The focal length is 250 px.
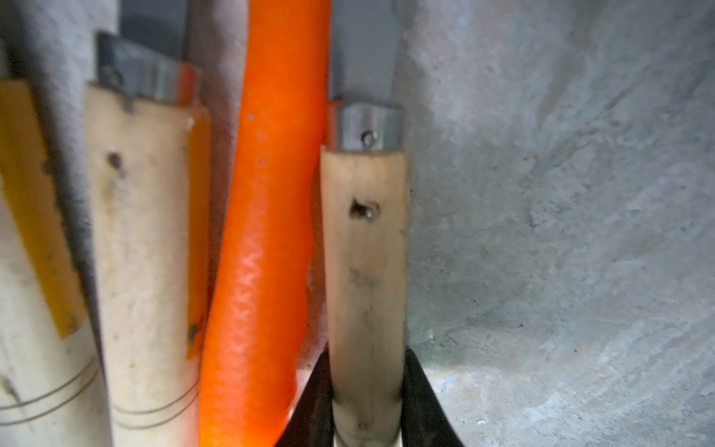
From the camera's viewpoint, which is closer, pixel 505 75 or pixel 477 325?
pixel 505 75

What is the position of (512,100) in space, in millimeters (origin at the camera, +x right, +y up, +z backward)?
(37, 28, -64)

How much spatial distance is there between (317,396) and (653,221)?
110mm

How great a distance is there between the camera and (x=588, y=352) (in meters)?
0.097

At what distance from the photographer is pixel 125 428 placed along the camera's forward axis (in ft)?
0.224

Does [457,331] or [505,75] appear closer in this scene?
[505,75]

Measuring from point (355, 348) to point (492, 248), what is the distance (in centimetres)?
5.1

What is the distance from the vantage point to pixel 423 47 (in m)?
0.059

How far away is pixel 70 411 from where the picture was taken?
7.5 centimetres

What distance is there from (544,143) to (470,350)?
0.071m

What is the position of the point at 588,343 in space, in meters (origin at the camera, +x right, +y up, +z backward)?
(0.085, -0.044, -0.095)

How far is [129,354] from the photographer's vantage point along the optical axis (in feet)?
0.203

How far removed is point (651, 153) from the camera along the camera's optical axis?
0.070 meters

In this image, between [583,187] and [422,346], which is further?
[422,346]

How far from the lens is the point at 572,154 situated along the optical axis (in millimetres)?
69

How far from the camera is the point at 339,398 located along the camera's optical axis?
0.222ft

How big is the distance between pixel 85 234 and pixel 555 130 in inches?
5.18

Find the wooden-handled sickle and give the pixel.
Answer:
(364, 233)
